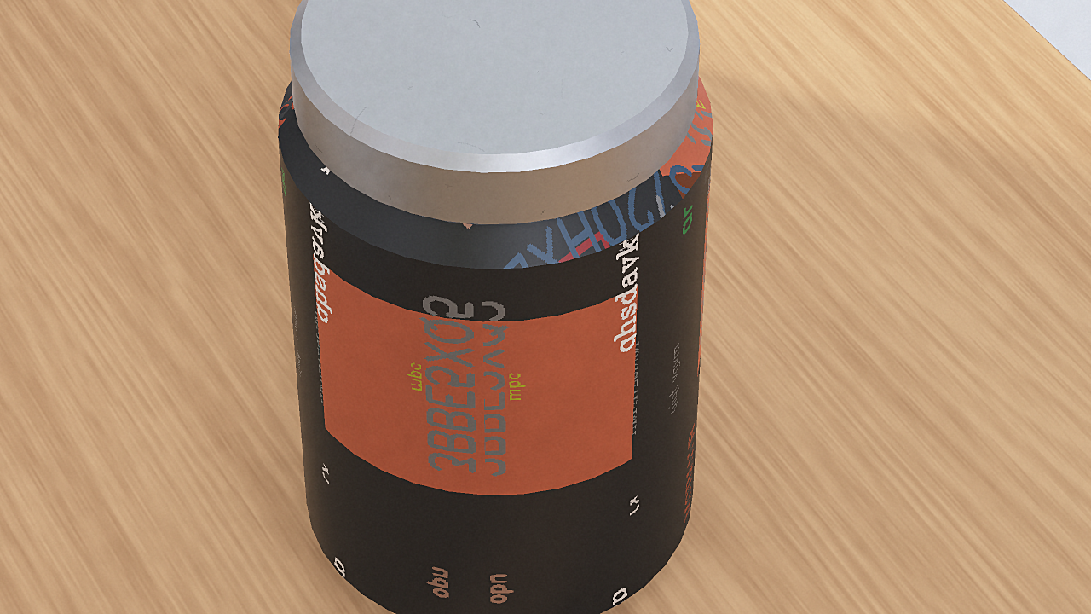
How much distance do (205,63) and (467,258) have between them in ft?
0.675

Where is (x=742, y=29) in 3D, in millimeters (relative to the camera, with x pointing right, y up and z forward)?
(45, 63, 676)

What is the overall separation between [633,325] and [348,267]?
49 millimetres

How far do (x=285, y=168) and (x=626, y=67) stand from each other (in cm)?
6.0

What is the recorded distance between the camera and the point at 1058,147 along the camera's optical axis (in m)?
0.647

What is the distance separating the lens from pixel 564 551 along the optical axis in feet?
1.729

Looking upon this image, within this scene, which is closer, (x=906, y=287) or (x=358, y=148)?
(x=358, y=148)

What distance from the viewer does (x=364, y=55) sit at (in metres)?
0.483

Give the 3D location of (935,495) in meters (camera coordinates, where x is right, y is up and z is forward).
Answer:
(0.075, -0.036, 0.573)

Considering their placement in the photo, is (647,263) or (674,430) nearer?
(647,263)

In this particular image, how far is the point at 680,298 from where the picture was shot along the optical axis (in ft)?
1.659

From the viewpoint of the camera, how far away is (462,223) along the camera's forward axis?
477mm

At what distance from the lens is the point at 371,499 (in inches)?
20.69

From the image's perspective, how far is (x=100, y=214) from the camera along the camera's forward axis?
2.067 feet

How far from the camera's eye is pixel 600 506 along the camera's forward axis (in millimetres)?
523

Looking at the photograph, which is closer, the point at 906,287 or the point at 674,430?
the point at 674,430

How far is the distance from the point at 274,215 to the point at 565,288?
161 mm

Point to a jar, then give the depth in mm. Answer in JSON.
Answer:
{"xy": [497, 293], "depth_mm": 480}
